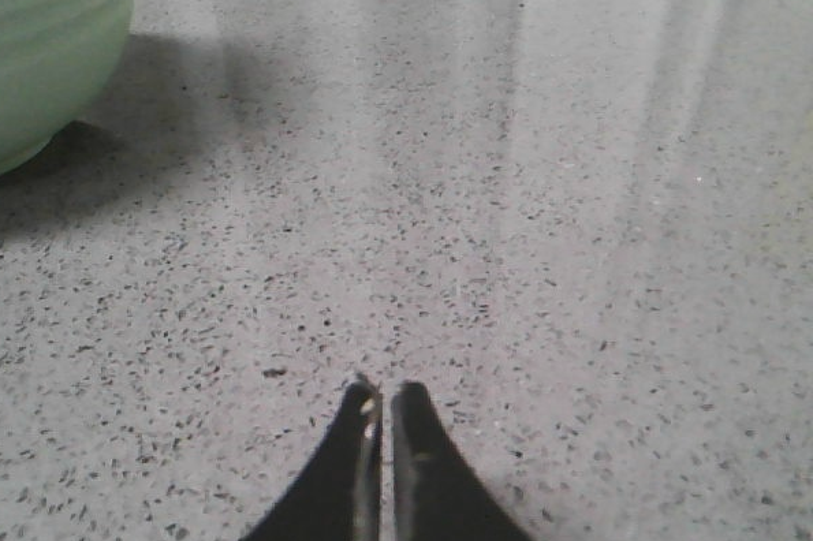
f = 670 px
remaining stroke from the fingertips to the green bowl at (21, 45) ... 11.8 centimeters
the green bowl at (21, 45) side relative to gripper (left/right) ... Left
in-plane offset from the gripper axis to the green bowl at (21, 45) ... 10.9 centimeters to the left, 5.6 centimeters up
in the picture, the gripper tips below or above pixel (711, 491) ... Above
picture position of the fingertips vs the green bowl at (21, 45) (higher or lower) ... Lower
